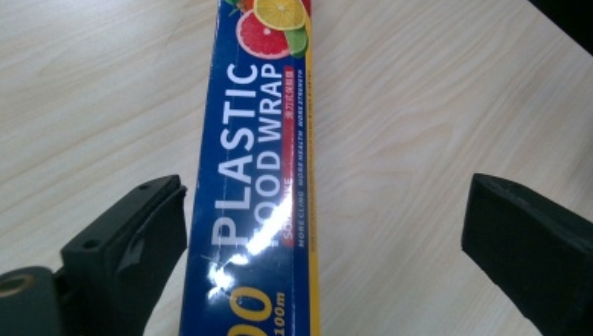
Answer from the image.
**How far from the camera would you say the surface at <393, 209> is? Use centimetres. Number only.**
20.6

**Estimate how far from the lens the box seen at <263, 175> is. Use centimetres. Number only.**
13.5

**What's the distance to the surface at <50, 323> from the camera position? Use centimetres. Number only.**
5.1

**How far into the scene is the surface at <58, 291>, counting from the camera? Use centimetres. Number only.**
6.0

